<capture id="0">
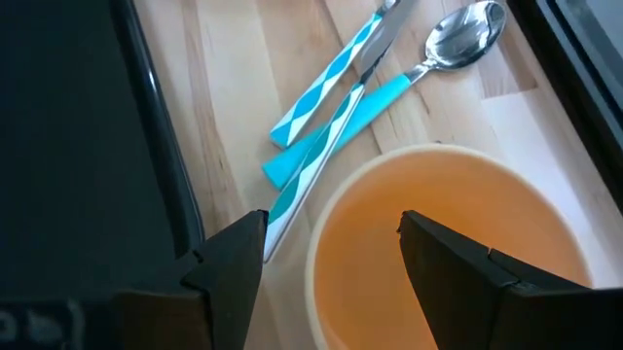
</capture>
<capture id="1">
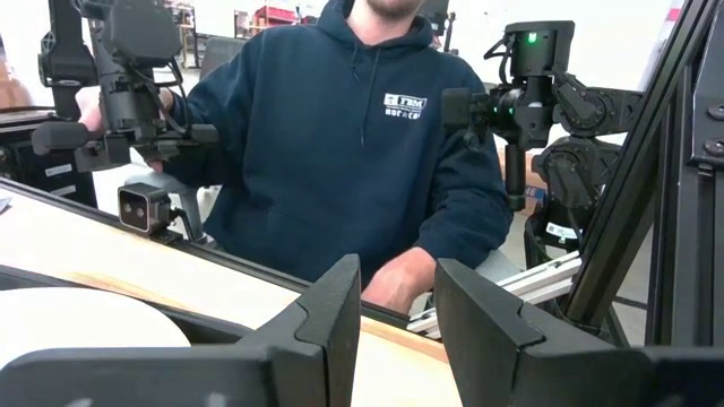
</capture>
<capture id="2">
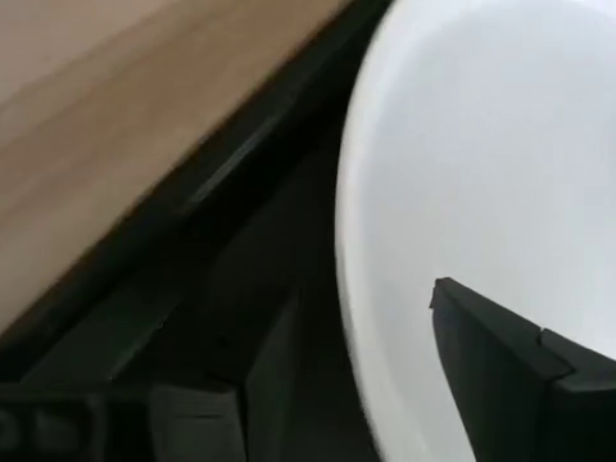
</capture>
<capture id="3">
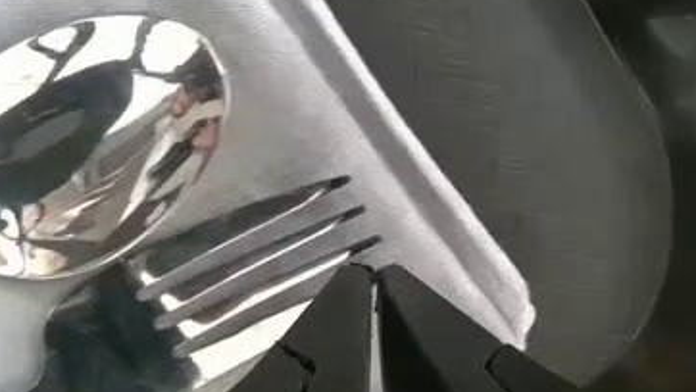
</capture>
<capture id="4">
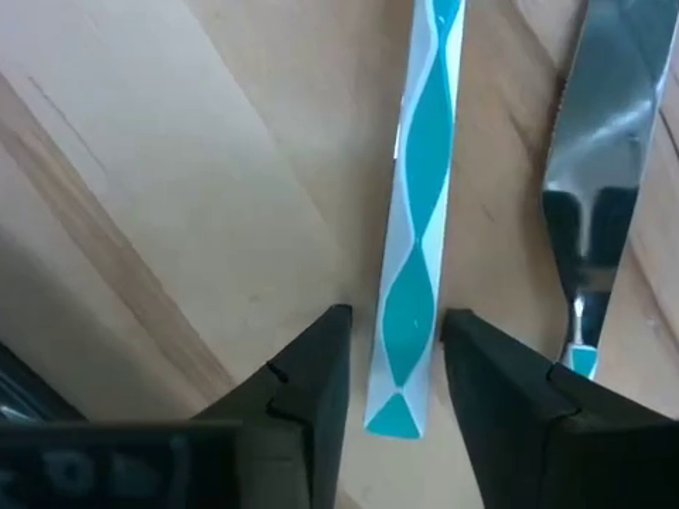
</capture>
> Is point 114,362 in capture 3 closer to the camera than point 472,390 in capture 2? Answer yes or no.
No
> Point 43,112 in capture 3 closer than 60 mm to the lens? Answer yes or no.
No
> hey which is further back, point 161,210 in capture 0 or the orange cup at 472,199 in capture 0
Point 161,210 in capture 0
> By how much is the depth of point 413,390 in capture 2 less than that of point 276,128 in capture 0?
75 mm
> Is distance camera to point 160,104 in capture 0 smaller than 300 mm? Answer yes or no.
Yes
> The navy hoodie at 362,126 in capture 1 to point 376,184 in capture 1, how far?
Roughly 100 mm
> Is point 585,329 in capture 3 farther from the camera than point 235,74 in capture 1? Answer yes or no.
No
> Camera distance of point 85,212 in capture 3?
Roughly 108 mm
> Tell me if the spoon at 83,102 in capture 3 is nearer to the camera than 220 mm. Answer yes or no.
Yes
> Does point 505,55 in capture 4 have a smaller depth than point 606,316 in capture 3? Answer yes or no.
Yes
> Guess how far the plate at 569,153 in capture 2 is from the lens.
Roughly 162 mm
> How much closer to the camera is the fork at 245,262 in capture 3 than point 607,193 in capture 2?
49 mm
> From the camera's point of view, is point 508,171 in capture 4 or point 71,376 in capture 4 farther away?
Point 71,376 in capture 4
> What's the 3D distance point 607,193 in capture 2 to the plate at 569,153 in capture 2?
Roughly 26 mm
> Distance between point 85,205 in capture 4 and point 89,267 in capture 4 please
Roughly 14 mm
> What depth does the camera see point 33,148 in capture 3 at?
Roughly 105 mm
